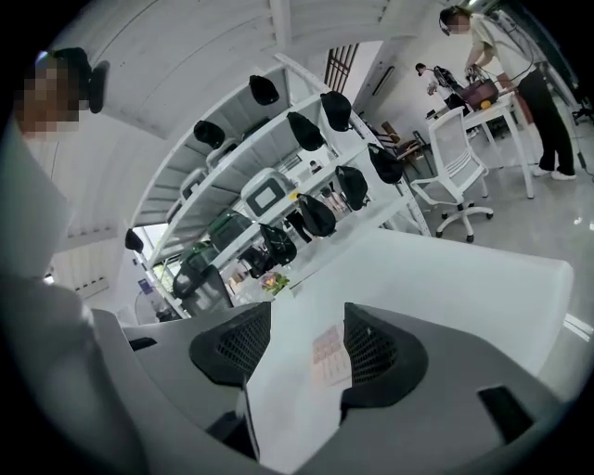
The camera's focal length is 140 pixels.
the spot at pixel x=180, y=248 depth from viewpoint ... 117.5 cm.
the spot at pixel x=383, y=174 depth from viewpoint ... 70.1 cm.
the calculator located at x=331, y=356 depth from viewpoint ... 21.8 cm.
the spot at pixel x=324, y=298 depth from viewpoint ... 42.7 cm.
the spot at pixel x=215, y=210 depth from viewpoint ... 118.5 cm.
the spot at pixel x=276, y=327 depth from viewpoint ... 45.1 cm.
